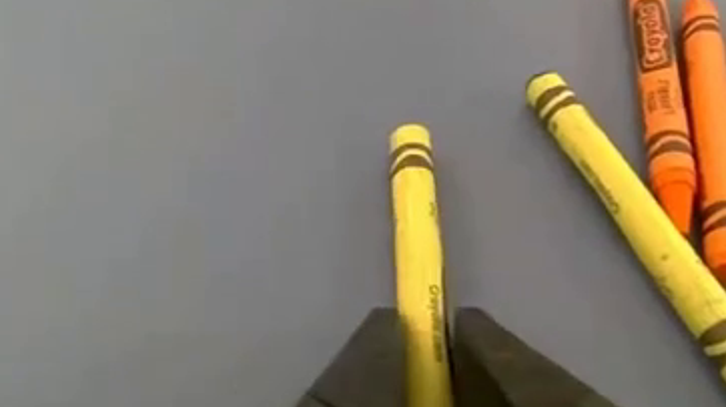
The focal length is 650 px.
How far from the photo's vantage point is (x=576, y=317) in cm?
11.4

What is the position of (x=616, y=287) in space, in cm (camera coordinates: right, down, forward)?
(4.6, 1.5, 11.9)

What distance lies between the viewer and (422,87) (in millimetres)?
152

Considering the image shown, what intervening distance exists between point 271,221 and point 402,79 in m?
0.05

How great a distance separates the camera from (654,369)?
4.27 inches

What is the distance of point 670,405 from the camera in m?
0.10

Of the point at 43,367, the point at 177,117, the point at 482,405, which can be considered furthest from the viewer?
the point at 177,117

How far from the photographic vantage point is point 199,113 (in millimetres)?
145

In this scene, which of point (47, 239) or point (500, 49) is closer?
point (47, 239)

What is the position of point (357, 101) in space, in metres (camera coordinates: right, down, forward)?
(-0.001, -0.023, 0.148)

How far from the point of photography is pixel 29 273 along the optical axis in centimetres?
11.8

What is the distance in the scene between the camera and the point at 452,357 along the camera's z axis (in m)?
0.10

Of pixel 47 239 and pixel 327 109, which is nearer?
pixel 47 239

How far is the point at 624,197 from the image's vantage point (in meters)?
0.12

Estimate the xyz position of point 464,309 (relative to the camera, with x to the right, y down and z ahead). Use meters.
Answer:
(0.017, 0.017, 0.106)

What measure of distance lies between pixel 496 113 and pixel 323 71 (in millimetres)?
41

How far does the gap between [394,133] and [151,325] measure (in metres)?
0.06

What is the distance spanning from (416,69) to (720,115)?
66 mm

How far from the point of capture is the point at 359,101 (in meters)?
0.15

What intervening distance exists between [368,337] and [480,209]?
4.7 centimetres

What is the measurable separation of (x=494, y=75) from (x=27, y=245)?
107 mm

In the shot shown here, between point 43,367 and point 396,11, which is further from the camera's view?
point 396,11

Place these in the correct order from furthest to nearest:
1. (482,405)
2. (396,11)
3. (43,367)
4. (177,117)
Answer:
(396,11)
(177,117)
(43,367)
(482,405)
